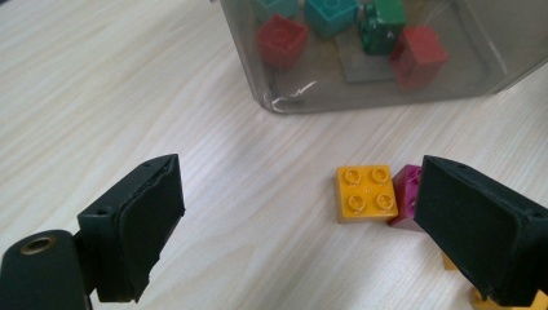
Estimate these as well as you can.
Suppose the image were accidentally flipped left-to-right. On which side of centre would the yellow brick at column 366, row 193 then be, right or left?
Left

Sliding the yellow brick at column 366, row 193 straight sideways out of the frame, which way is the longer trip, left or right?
Left

